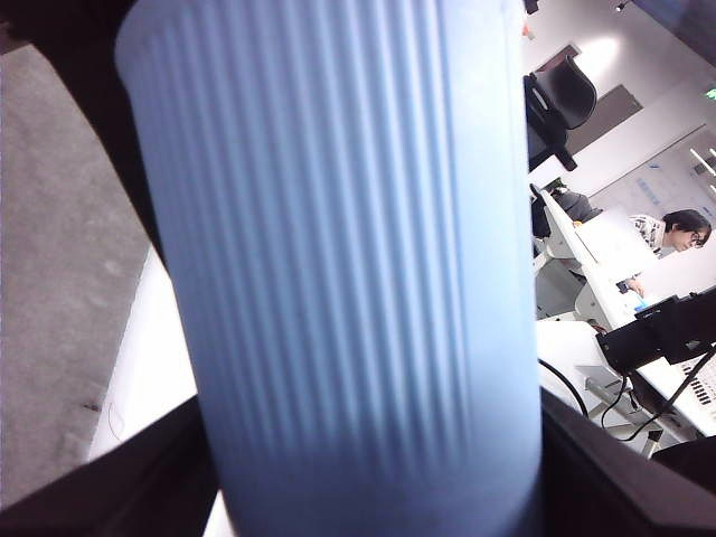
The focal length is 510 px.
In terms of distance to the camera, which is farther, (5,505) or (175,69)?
(5,505)

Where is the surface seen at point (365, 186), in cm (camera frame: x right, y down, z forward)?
(-0.1, -1.1, 6.6)

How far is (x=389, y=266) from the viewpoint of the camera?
6.8 cm

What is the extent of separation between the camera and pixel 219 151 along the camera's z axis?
2.65 inches

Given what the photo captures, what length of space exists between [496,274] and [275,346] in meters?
0.033

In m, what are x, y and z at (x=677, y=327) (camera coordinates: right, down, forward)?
(0.381, 0.074, 0.639)

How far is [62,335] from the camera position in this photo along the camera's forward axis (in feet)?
0.986

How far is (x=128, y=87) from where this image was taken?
0.241 feet

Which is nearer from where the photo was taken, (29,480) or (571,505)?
(571,505)

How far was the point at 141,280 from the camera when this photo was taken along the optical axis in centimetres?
36.3

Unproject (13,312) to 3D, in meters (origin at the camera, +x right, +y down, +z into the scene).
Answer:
(-0.202, 0.025, 0.287)

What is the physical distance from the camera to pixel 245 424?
0.078 meters

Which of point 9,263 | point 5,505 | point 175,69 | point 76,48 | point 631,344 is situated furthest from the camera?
point 631,344

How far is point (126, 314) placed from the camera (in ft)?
1.115

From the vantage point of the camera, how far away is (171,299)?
0.374 metres

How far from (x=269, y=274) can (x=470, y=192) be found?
0.098ft

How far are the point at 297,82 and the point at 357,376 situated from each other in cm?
4.0

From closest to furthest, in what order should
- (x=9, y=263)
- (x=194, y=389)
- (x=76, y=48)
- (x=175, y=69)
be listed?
(x=175, y=69) < (x=76, y=48) < (x=9, y=263) < (x=194, y=389)

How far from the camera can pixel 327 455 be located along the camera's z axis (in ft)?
0.242

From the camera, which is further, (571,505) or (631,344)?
(631,344)

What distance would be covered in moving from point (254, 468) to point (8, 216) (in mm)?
321

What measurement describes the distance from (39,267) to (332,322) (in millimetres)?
313
